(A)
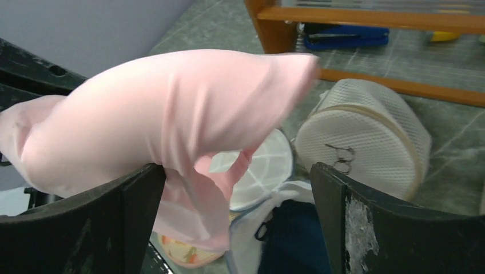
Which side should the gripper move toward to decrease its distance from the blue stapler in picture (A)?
right

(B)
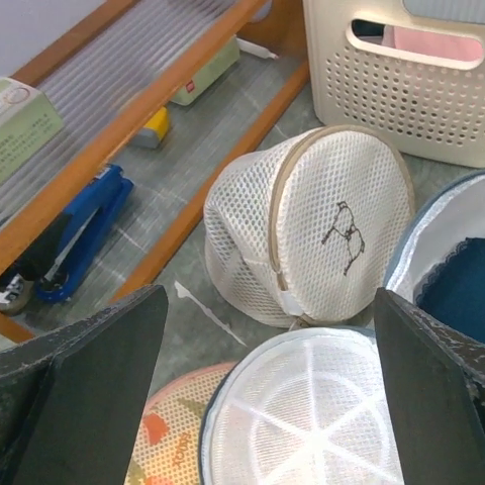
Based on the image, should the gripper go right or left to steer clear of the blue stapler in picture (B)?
right

